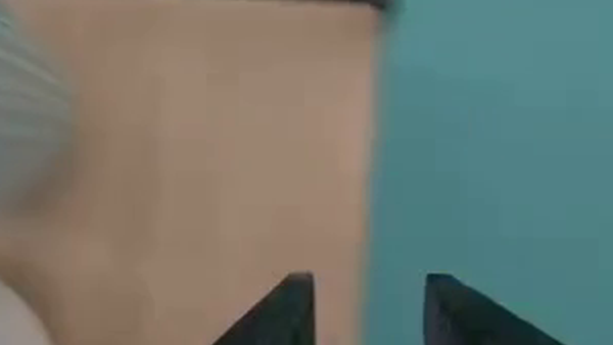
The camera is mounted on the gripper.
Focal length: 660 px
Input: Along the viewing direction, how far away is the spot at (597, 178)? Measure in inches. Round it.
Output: roughly 15 inches
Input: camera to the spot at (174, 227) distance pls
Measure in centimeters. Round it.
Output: roughly 24 centimeters
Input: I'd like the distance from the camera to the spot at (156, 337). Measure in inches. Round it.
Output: roughly 9 inches
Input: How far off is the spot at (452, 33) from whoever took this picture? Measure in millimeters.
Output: roughly 378 millimeters
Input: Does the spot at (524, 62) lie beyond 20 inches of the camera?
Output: no
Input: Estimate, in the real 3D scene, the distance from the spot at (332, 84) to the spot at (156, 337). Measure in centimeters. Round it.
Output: roughly 11 centimeters
